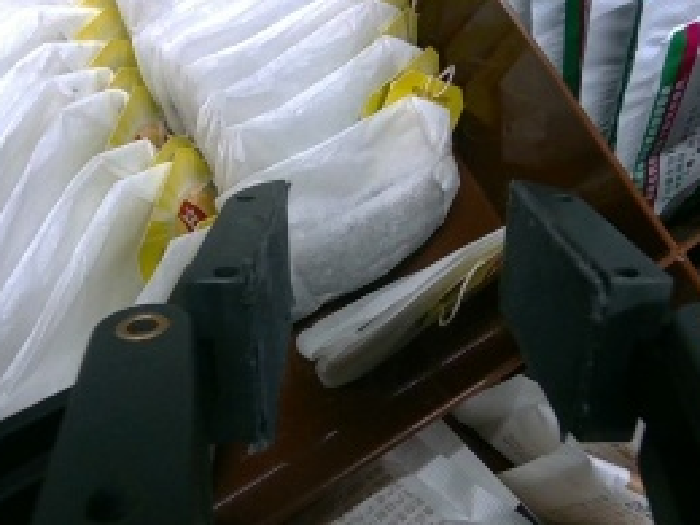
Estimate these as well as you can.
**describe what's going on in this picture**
a dark gripper is open over a brown divided box, with rows of white tea bags with yellow tags on the left and other packets in the neighboring compartments.

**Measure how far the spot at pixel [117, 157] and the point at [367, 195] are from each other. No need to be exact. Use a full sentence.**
Going straight from the spot at pixel [117, 157] to the point at [367, 195] covers 5 centimetres.

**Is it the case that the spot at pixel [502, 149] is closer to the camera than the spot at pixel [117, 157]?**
Nope

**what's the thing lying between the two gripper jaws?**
a white tea bag

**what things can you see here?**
tea bags, yellow tags, a brown divided box, white packets, gripper jaws

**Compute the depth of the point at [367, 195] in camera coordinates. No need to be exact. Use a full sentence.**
Relative to the camera, the point at [367, 195] sits at a depth of 13 centimetres.

